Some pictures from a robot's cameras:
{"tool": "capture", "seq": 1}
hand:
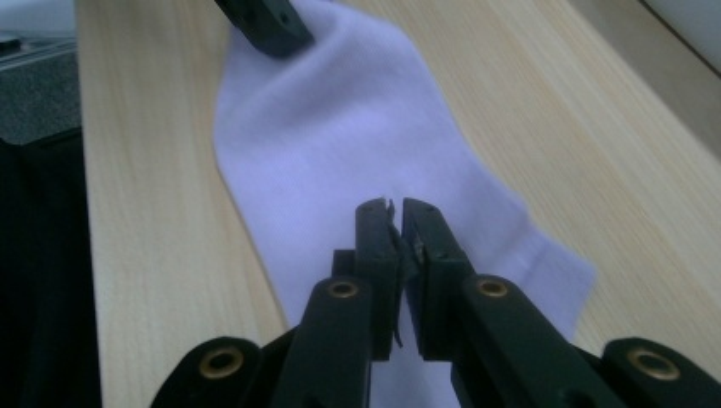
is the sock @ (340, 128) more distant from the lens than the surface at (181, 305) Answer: yep
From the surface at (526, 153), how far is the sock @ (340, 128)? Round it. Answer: Just about 7 cm.
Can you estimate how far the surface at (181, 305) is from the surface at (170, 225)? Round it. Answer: Around 3 cm, point to point.
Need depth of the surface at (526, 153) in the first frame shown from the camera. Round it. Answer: Its depth is about 14 cm.
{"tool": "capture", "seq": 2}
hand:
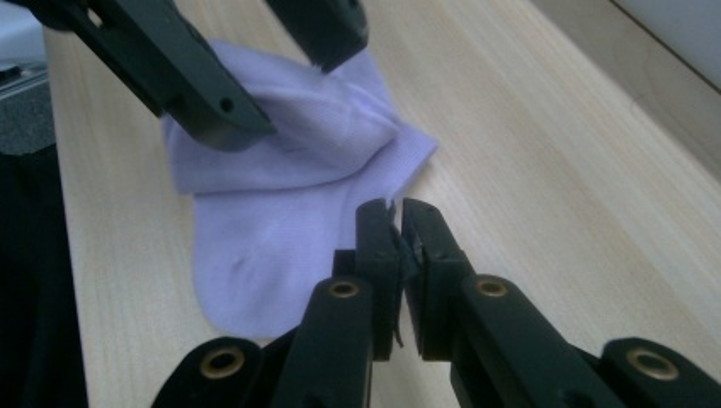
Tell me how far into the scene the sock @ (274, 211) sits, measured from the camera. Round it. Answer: Its depth is about 12 cm.
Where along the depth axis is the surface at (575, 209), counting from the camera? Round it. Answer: 14 cm from the camera.
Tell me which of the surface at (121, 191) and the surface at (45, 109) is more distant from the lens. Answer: The more distant is the surface at (45, 109).
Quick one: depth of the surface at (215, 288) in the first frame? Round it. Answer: That's 12 cm.
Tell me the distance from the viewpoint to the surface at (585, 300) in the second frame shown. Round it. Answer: The surface at (585, 300) in the second frame shown sits about 12 cm away.
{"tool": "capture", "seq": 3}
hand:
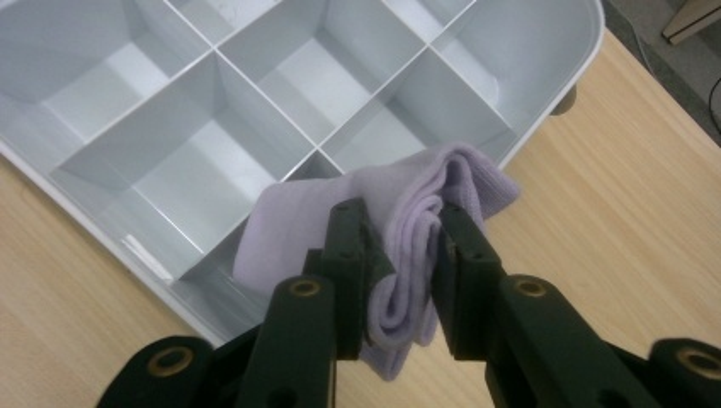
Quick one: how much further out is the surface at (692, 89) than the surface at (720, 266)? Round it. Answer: 89 cm farther.
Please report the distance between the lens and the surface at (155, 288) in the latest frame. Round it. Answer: About 11 cm from the camera.
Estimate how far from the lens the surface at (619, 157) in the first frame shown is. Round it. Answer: Somewhere near 14 cm.
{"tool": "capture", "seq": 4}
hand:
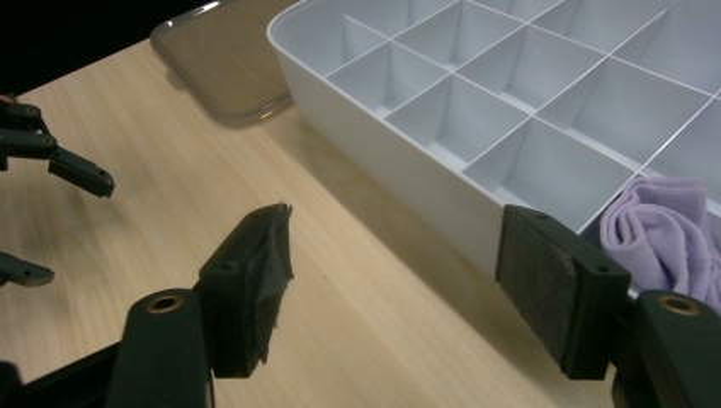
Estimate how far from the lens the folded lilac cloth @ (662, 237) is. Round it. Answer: 16 cm or so.
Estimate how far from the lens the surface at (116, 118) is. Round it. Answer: Roughly 35 cm from the viewpoint.
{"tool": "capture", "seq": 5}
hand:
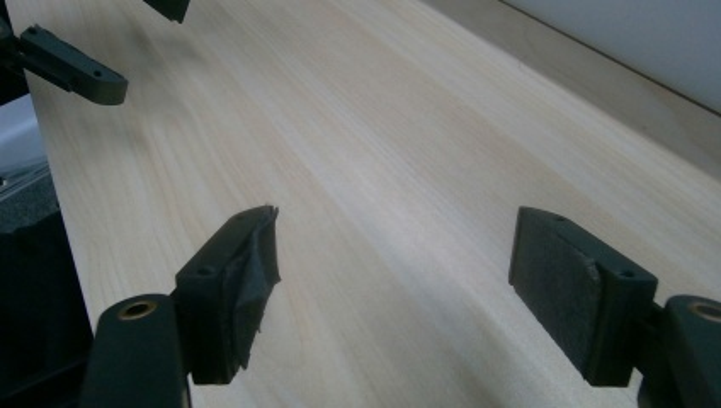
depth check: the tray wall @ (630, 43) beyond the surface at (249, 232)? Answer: yep
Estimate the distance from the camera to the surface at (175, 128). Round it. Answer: 20 cm or so.
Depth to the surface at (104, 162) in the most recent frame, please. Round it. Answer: I'd say 19 cm.
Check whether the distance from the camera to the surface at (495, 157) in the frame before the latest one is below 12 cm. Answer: nope
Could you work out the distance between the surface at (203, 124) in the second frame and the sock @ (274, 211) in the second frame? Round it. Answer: ~5 cm
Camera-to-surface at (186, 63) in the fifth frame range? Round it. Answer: I'd say 23 cm.
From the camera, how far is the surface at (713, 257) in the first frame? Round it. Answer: Estimated at 13 cm.
